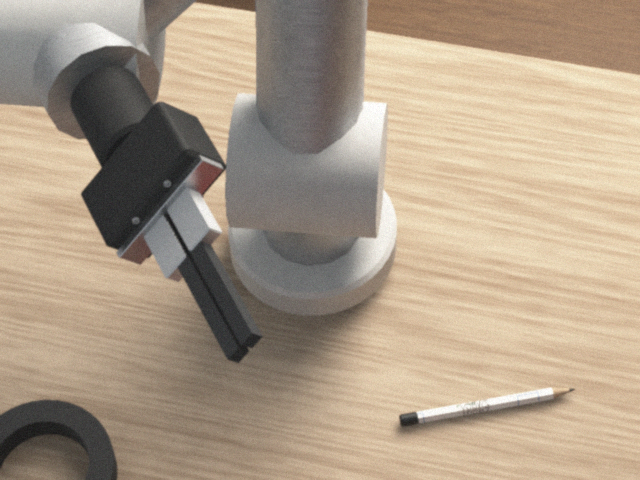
Prompt: How far off is the pencil at (481, 406) from whoever took this picture? Roughly is fine.
Response: 4 feet

Prompt: closer to camera: the spot at pixel (138, 40) or the spot at pixel (125, 307)?
Response: the spot at pixel (138, 40)

Prompt: Checking: how far is the spot at pixel (241, 214) from my camera right now? Roughly is fine.
Response: 4 feet

Prompt: When you look at this photo, can you tell me which of the two, the spot at pixel (472, 42) or the spot at pixel (325, 236), is positioned farther away from the camera that took it?
Response: the spot at pixel (472, 42)

Prompt: Tell me the distance from the viewpoint to the spot at pixel (386, 214). Roughly is fine.
Response: 5 feet

Prompt: How far is the spot at pixel (381, 158) from where the picture was taken? Roughly is fine.
Response: 4 feet

Prompt: What's the 3D distance the spot at pixel (472, 42) to the pencil at (481, 406)? Roughly is fine.
Response: 4 feet

Prompt: How far apart, point to point, are the spot at pixel (325, 236) and the spot at pixel (138, 40)? Roughly is fine.
Response: 1 foot

